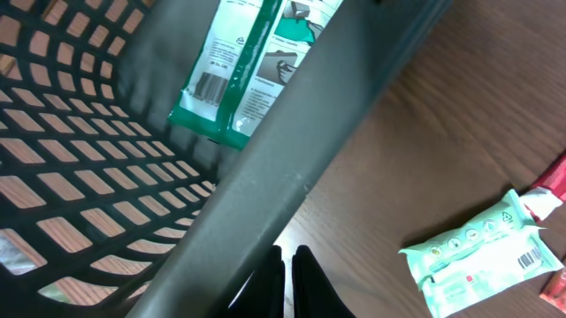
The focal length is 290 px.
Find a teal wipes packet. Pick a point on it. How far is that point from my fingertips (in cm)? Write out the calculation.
Where the fingertips would meet: pixel (282, 260), depth ~ 9.5 cm
Teal wipes packet: pixel (490, 254), depth ~ 27.7 cm
Forward = object depth - fingertip depth = 27.7 - 9.5 = 18.2 cm
Right of the fingertips ~ 20.1 cm
Down from the fingertips ~ 6.0 cm
Straight-line distance = sqrt(forward**2 + right**2 + down**2) = sqrt(18.2**2 + 20.1**2 + 6.0**2) = 27.8 cm
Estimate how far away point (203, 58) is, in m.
0.313
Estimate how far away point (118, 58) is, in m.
0.323
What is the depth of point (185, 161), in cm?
31.6
